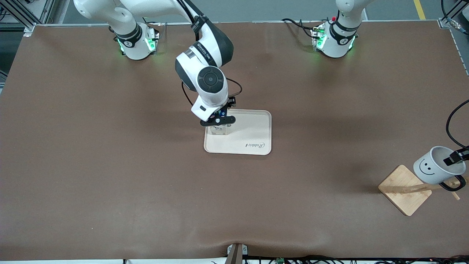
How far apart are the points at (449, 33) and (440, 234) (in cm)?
108.0
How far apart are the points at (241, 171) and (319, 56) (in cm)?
74.1
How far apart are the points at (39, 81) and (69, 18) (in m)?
1.625
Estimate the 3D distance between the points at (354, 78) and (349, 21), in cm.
29.3
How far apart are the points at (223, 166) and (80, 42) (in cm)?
106.4
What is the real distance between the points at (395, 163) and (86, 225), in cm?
135.1
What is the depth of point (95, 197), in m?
1.039
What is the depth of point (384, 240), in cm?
96.0
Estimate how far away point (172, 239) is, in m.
0.974
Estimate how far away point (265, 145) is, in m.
1.095
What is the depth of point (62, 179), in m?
1.067
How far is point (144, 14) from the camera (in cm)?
65.0
